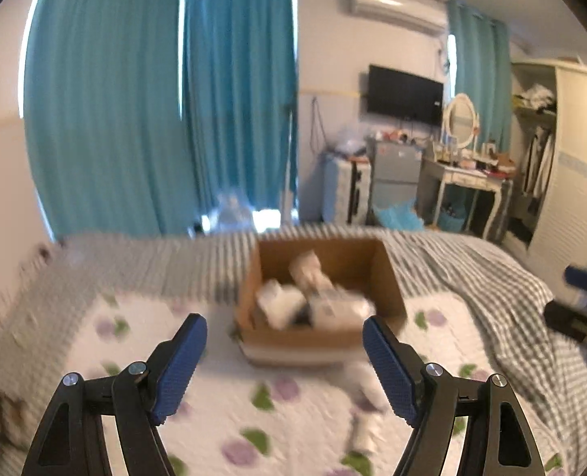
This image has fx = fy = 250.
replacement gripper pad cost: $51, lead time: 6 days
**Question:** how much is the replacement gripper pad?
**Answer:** $51

**Question:** If I'm looking through this camera, how far away is the brown cardboard box at (305,339)? In feet, please.
**Answer:** ~0.9 feet

**Question:** Tell me the distance between the camera and the surface at (292,211). In feet, please.
**Answer:** ~7.1 feet

**Question:** Can you tell if the small fridge at (396,171) is more than 9 feet away from the camera? Reply YES or NO.
**Answer:** NO

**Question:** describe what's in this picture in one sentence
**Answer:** A gripper's dark jaws reach over a bed with a floral sheet, where an open brown box holds some pale items, with curtains, a wall-mounted screen and a dressing table behind.

**Question:** Which one is more in the foreground, the dressing table at (466,175) or the surface at (488,234)?
**Answer:** The dressing table at (466,175)

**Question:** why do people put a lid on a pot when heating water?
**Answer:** The lid traps heat and steam, so the water boils faster.

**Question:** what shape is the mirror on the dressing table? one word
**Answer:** Oval

